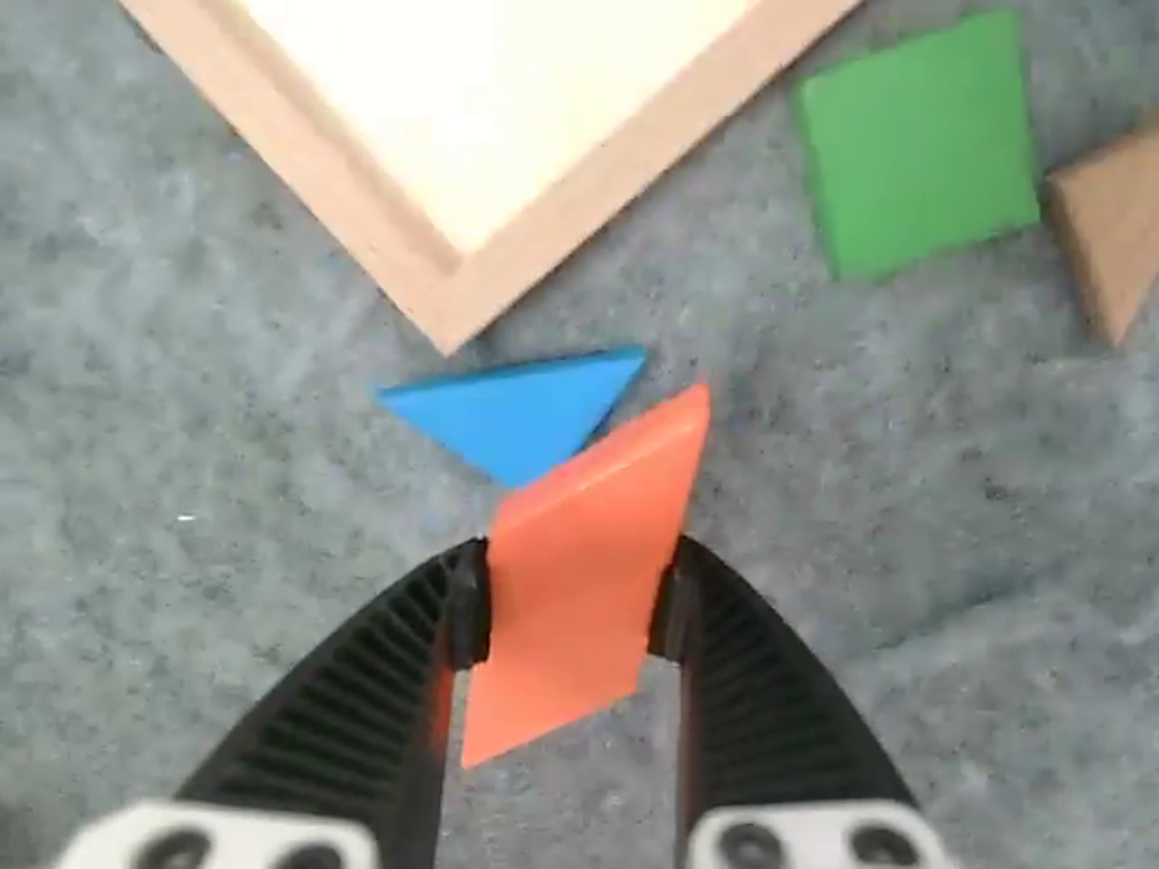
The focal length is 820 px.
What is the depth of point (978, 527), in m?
0.172
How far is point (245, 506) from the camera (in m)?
0.160
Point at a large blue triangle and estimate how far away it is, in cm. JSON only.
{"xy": [517, 420], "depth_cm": 14.9}
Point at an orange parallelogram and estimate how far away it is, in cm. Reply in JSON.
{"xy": [582, 547], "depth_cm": 11.8}
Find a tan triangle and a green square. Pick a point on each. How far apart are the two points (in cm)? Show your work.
Tan triangle: pixel (1105, 198), depth ≈ 14.4 cm
Green square: pixel (919, 149), depth ≈ 13.8 cm
Offset across the image ≈ 3.6 cm
Depth offset = 14.4 - 13.8 = 0.6 cm
Distance = √(offset across the image² + depth offset²) = √(3.6² + 0.6²) = 3.6 cm
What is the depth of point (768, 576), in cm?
17.2
